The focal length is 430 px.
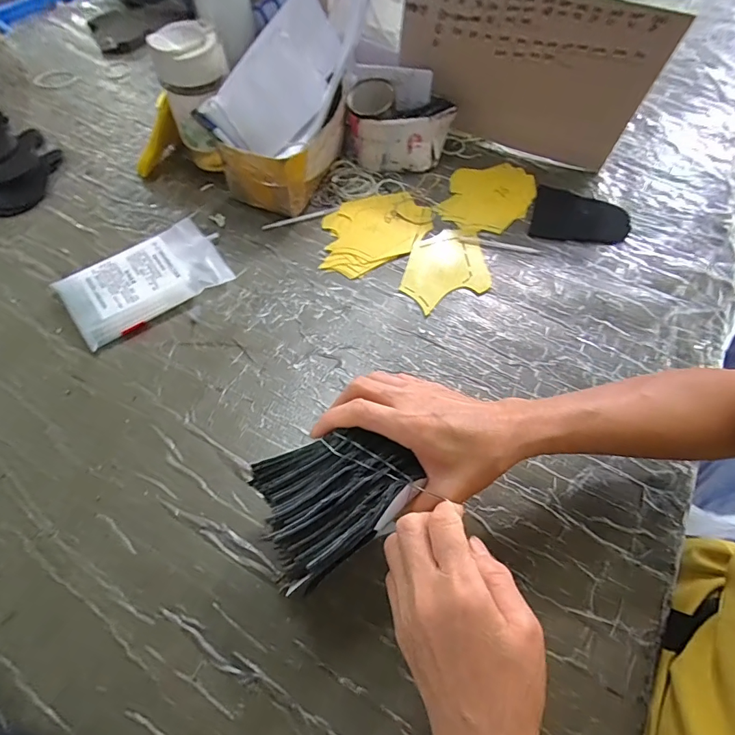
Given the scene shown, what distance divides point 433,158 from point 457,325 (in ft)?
0.897

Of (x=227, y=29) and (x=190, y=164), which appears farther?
(x=190, y=164)

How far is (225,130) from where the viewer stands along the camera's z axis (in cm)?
50.8

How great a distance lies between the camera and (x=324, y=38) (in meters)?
0.549

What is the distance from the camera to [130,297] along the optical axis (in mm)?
473

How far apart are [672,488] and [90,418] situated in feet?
1.857

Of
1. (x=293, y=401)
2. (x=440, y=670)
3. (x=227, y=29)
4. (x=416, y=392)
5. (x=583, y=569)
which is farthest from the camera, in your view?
(x=227, y=29)

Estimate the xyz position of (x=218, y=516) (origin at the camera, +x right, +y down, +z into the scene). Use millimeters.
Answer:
(-135, 135, 388)

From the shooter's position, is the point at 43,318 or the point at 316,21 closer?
the point at 43,318

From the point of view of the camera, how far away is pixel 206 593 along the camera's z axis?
1.168 ft

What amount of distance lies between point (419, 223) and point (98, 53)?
65.5 cm

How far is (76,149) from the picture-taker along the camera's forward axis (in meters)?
0.617

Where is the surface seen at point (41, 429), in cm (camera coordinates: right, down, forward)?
(-32.1, 6.1, 42.1)

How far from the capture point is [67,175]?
1.945 feet

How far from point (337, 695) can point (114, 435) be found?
1.008ft

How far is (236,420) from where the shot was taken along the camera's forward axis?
43.5 cm

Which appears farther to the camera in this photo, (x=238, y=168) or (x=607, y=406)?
(x=238, y=168)

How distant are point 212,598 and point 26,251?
47.7cm

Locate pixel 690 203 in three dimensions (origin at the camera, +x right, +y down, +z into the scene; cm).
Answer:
(44.3, -22.6, 58.5)

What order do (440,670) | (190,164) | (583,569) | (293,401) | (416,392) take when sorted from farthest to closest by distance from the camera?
(190,164) → (293,401) → (583,569) → (416,392) → (440,670)

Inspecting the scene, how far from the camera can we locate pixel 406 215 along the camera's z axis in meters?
0.570

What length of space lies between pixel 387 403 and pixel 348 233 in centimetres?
31.6

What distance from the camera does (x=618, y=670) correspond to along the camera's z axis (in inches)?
12.99
